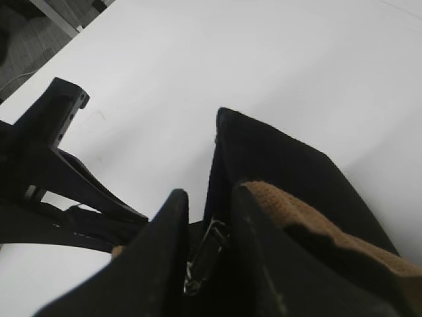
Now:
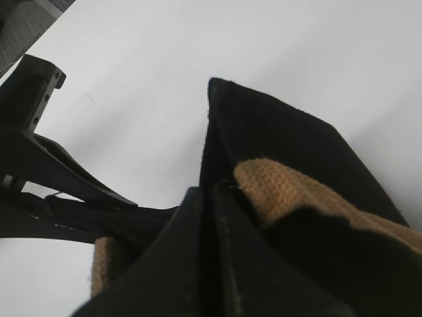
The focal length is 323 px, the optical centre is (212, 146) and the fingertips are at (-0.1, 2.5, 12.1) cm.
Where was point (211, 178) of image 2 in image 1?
[216, 196]
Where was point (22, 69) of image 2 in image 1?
[52, 90]
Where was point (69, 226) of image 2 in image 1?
[86, 235]
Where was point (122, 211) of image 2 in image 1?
[136, 223]
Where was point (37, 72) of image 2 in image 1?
[64, 94]
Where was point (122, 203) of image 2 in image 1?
[136, 216]
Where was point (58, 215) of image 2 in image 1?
[80, 225]
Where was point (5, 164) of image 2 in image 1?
[32, 176]
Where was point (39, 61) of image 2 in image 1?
[68, 83]
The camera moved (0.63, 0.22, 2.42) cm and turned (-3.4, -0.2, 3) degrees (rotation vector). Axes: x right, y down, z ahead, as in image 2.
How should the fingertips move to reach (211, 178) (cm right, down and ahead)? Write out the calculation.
Same point in image 1: (216, 196)
Lens distortion: small
With the camera's turn undone = (216, 196) rotated by (3.4, 0.2, -3) degrees = (219, 176)
Shift in x = 219 - 211 = 8 px, too small to triangulate
Depth ~ 12.7 cm
Right of the camera = (x - centre x) * depth / focal length = (211 - 212) * 12.7 / 323 = 0.0 cm
Down from the camera = (y - centre y) * depth / focal length = (178 - 146) * 12.7 / 323 = 1.3 cm
From the fingertips = (right, down, depth) - fingertips = (0.0, 1.3, 12.7) - (-0.1, 2.5, 12.1) = (0.1, -1.2, 0.6) cm
Is that point where the fingertips would close? maybe
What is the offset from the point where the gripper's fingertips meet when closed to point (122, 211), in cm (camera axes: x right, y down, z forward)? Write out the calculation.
Same point in image 1: (136, 223)
Lens distortion: small
With the camera's turn undone = (136, 223) rotated by (3.4, 0.2, -3) degrees = (142, 207)
Shift in x = 142 - 122 = 20 px
Pixels from centre = 142 - 212 = -70 px
Depth = (focal length * move right - pixels from centre * move ahead) / shift = (323 * 0.63 - (-70) * 2.42) / 20 = (203.49 - (-169.4)) / 20 = 372.89 / 20 = 18.6 cm
Right of the camera = (x - centre x) * depth / focal length = (122 - 212) * 18.6 / 323 = -5.2 cm
Down from the camera = (y - centre y) * depth / focal length = (211 - 146) * 18.6 / 323 = 3.7 cm
From the fingertips = (right, down, depth) - fingertips = (-5.2, 3.7, 18.6) - (-0.1, 2.5, 12.1) = (-5.1, 1.2, 6.5) cm
Is that point where the fingertips would close? no
